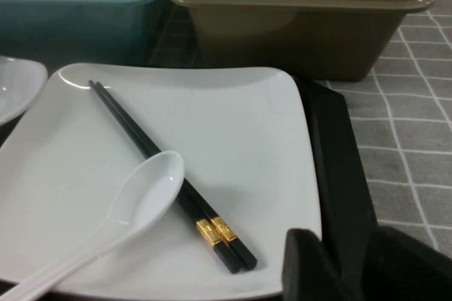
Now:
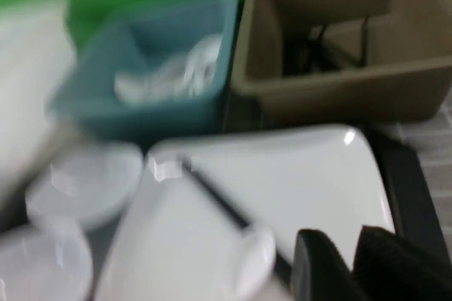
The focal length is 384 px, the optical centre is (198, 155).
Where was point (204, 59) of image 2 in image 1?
out of view
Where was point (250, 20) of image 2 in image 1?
out of view
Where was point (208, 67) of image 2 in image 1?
hidden
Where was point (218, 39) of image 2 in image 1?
out of view
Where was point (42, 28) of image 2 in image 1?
out of view
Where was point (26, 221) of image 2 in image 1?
out of view
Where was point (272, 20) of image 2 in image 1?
out of view
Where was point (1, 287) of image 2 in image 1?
out of view
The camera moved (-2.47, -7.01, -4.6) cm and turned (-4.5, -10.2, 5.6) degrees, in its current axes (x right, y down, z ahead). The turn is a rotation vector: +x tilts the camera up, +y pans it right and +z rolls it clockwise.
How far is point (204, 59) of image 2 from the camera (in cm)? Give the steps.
In image 1: out of view, so can't triangulate
Estimated depth: about 52.4 cm
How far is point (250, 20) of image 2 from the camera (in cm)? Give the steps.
In image 1: out of view, so can't triangulate
Estimated depth: about 43.5 cm
